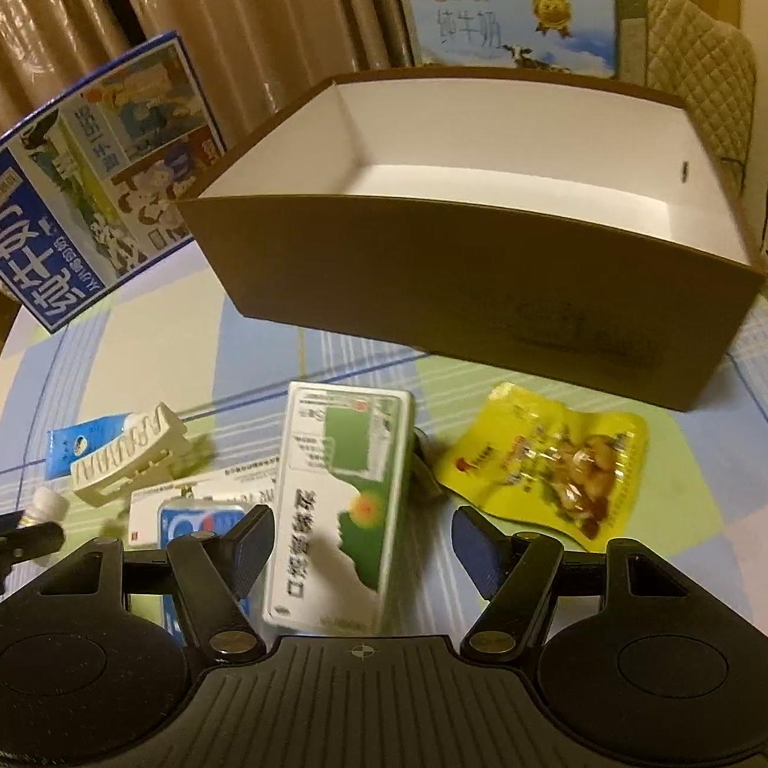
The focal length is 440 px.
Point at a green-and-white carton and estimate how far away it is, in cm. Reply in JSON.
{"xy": [345, 501], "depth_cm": 18.9}
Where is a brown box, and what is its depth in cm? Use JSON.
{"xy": [481, 308], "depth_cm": 23.4}
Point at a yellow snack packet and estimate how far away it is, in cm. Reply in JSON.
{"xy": [546, 461], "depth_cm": 21.9}
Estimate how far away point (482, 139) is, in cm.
36.5
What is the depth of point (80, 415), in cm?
34.2
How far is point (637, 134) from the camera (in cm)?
28.1
